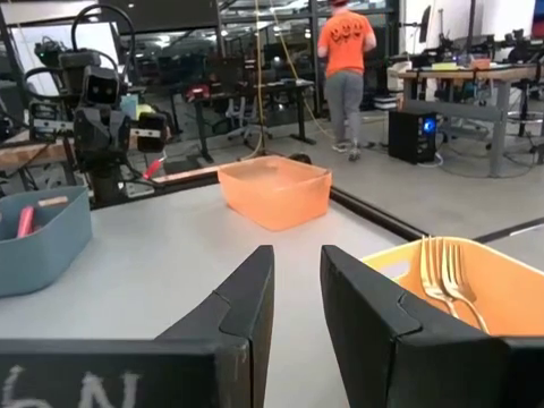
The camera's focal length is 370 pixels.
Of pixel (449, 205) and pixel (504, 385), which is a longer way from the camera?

pixel (449, 205)

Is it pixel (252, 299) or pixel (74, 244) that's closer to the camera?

pixel (252, 299)

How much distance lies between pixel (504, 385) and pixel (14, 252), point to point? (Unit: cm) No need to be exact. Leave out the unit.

48

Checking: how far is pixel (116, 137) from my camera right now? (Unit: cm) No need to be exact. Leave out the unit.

53

